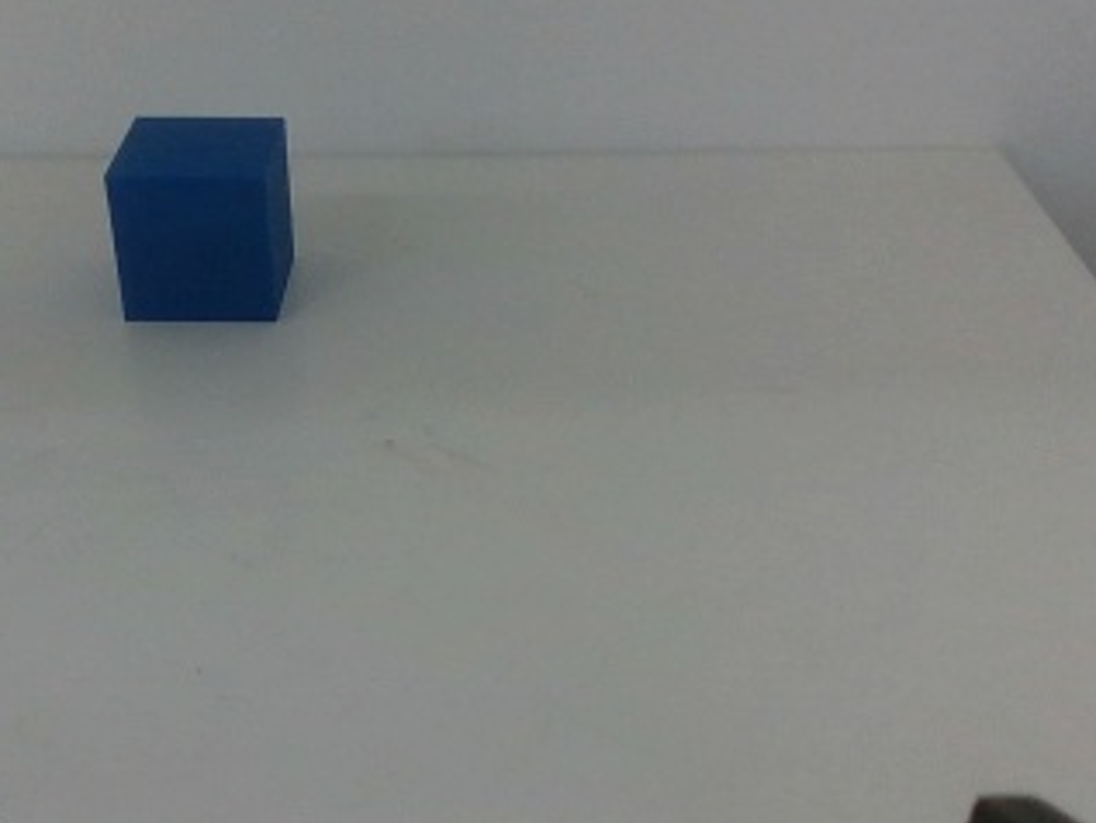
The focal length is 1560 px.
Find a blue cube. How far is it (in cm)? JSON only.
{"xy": [198, 216], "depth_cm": 49.8}
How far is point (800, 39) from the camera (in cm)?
61.7
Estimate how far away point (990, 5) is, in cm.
60.7
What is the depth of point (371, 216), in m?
0.591
